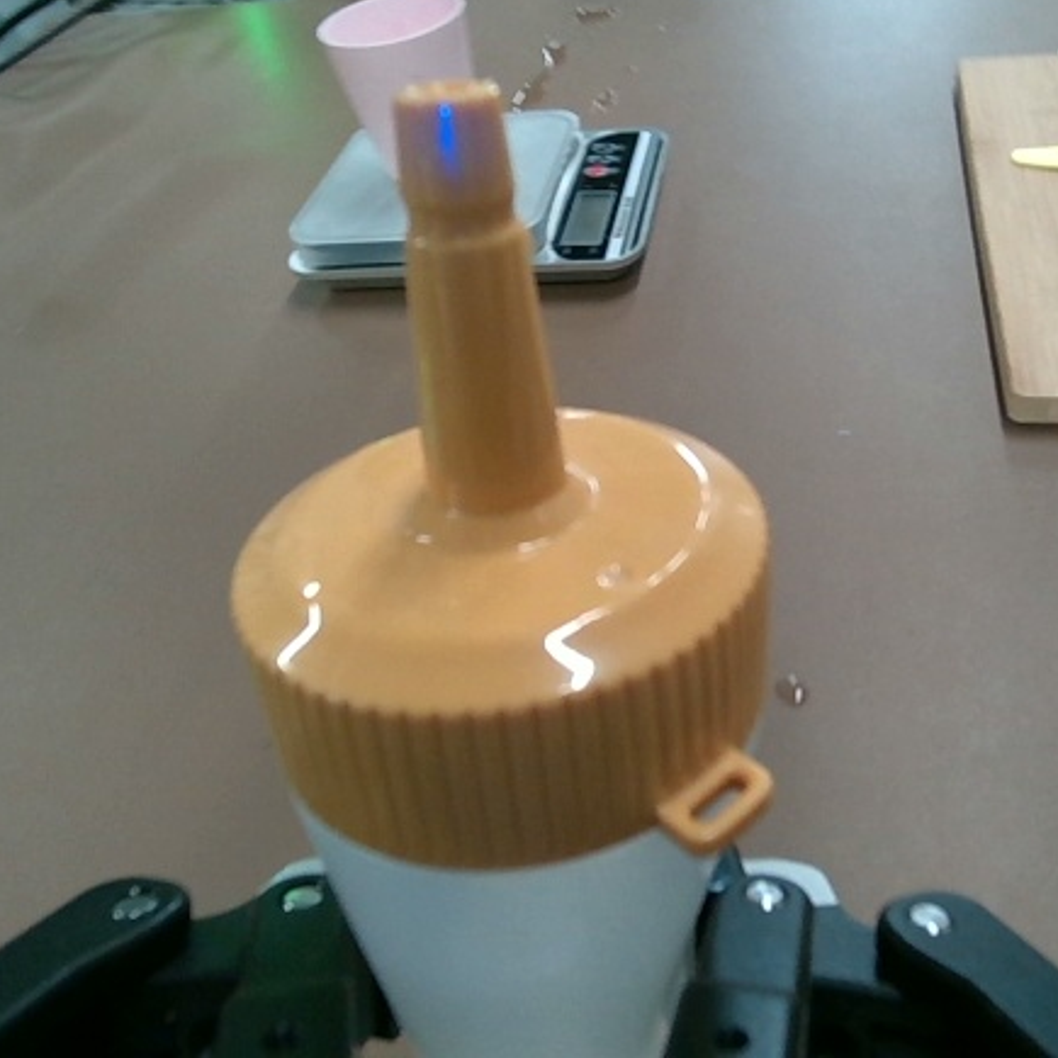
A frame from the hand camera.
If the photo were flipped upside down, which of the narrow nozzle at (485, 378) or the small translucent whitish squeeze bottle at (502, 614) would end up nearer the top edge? the small translucent whitish squeeze bottle
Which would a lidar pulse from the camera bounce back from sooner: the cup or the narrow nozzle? the narrow nozzle
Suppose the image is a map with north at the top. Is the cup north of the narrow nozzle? yes
